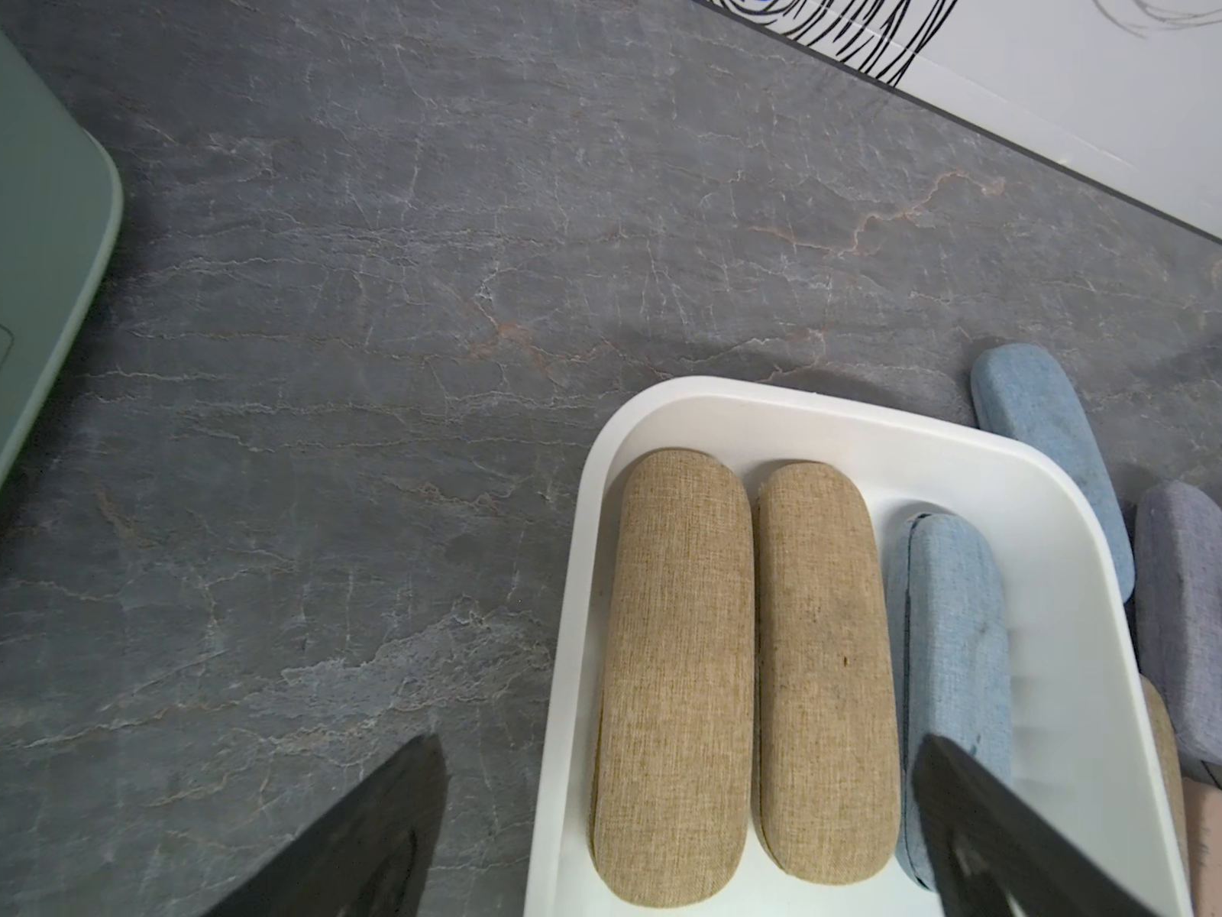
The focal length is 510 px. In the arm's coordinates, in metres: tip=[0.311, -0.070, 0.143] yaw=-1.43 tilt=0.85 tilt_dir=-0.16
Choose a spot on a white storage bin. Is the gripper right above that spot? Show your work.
White storage bin: at (1087, 772)
Spot straight below the gripper: (587, 700)
Error right in the picture ≈ 0.222 m
Error up in the picture ≈ -0.031 m
Picture right, in the arm's axes = (cos(yaw), sin(yaw)) = (cos(-1.43), sin(-1.43)) = (0.140, -0.990)
Picture up, in the arm's axes = (-sin(yaw), cos(yaw)) = (0.990, 0.140)
Move = error right × picture right + error up × picture up = 0.222 × (0.140, -0.990) + (-0.031) × (0.990, 0.140) = (0.000, -0.224) m
Goal = tip + move = (0.311, -0.070) + (0.000, -0.224) = (0.311, -0.294) m
Length of the move = √(0.000² + (-0.224)²) = 0.224 m
Lined up (within 0.02 m)? 0.224 ≥ 0.02, so no
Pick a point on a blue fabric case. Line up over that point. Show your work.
Blue fabric case: at (944, 584)
Spot straight below the gripper: (587, 700)
Error right in the picture ≈ 0.167 m
Error up in the picture ≈ 0.045 m
Picture right, in the arm's axes = (cos(yaw), sin(yaw)) = (cos(-1.43), sin(-1.43)) = (0.140, -0.990)
Picture up, in the arm's axes = (-sin(yaw), cos(yaw)) = (0.990, 0.140)
Move = error right × picture right + error up × picture up = 0.167 × (0.140, -0.990) + 0.045 × (0.990, 0.140) = (0.068, -0.159) m
Goal = tip + move = (0.311, -0.070) + (0.068, -0.159) = (0.379, -0.229) m
Length of the move = √(0.068² + (-0.159)²) = 0.173 m
Lined up before the move (within 0.02 m)? 0.173 ≥ 0.02, so no
